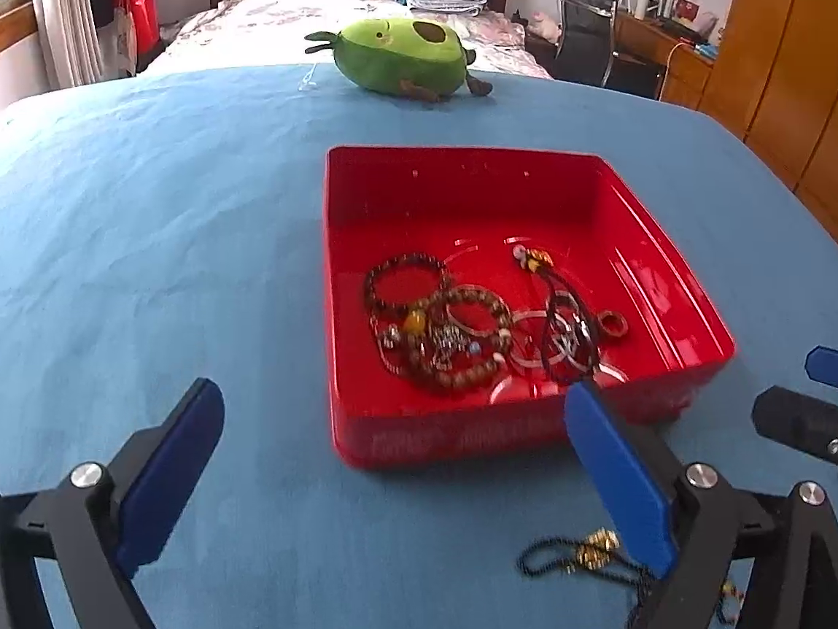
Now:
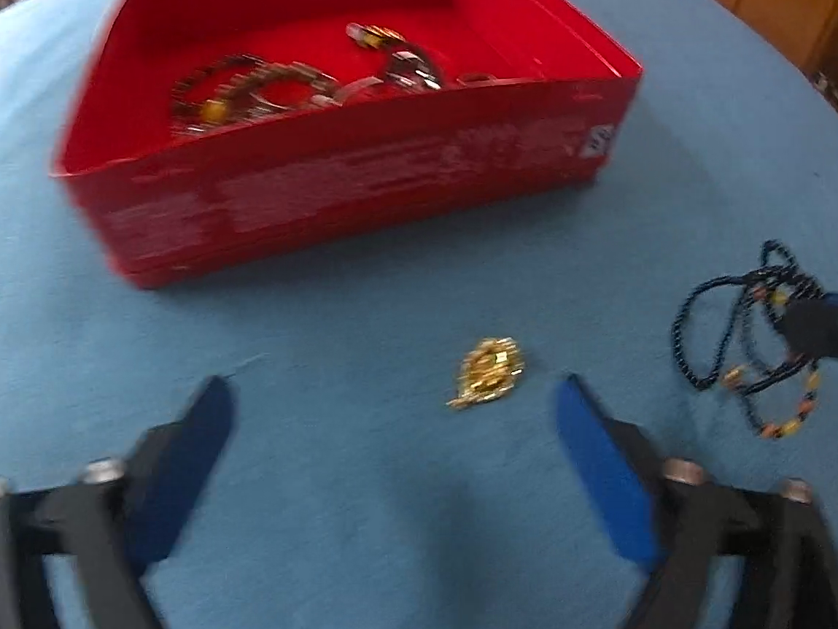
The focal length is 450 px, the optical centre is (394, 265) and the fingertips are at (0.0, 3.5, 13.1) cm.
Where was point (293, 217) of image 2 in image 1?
[492, 443]
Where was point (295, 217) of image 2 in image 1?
[493, 443]
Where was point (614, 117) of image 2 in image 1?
[709, 378]
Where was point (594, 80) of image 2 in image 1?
[705, 363]
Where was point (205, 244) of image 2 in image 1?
[424, 453]
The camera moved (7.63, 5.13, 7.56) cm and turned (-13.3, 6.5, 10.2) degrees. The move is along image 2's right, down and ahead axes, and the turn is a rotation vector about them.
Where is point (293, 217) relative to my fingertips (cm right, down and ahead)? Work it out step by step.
In image 1: (492, 443)
Lens distortion: too large to triangulate
Depth by eye ≈ 17.1 cm
Right of the camera = (x - centre x) × depth / focal length = (293 - 394) × 17.1 / 450 = -3.8 cm
Down from the camera = (y - centre y) × depth / focal length = (217 - 265) × 17.1 / 450 = -1.8 cm
From the fingertips = (right, down, depth) - fingertips = (-3.8, -1.8, 17.1) - (0.0, 3.5, 13.1) = (-3.8, -5.3, 4.0) cm
Between the fingers? no
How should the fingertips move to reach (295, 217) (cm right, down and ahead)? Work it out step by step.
In image 1: (493, 443)
Lens distortion: too large to triangulate
Depth by eye ≈ 17.1 cm
Right of the camera = (x - centre x) × depth / focal length = (295 - 394) × 17.1 / 450 = -3.8 cm
Down from the camera = (y - centre y) × depth / focal length = (217 - 265) × 17.1 / 450 = -1.8 cm
From the fingertips = (right, down, depth) - fingertips = (-3.8, -1.8, 17.1) - (0.0, 3.5, 13.1) = (-3.8, -5.3, 4.0) cm
Between the fingers? no
